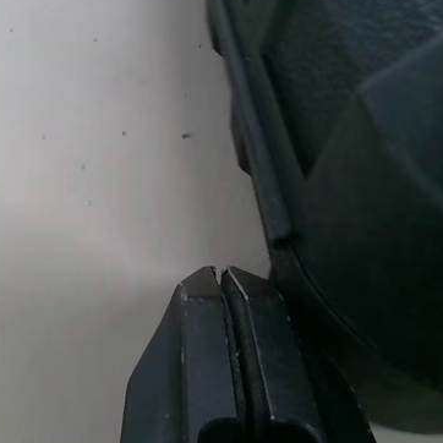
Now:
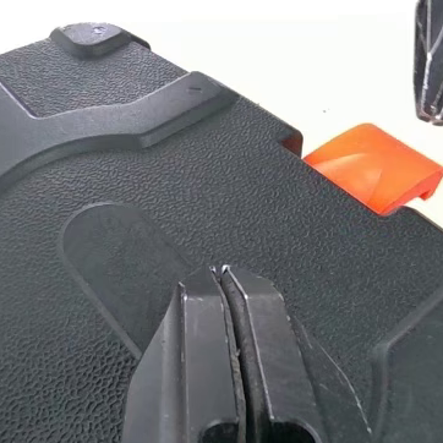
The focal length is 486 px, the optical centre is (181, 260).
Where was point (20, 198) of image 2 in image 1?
out of view
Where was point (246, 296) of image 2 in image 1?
moved
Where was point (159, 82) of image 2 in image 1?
out of view
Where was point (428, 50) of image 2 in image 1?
out of view
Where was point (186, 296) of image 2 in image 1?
moved
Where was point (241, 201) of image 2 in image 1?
out of view
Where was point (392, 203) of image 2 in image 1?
out of view
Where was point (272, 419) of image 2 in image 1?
on the gripper
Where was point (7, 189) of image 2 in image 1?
out of view
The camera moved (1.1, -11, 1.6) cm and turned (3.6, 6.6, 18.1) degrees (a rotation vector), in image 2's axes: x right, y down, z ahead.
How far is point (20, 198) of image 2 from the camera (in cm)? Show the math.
In image 1: out of view, so can't triangulate
Estimated depth ~ 12.7 cm
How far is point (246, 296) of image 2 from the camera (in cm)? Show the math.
In image 1: it moved, so can't triangulate
Estimated depth ~ 7.8 cm
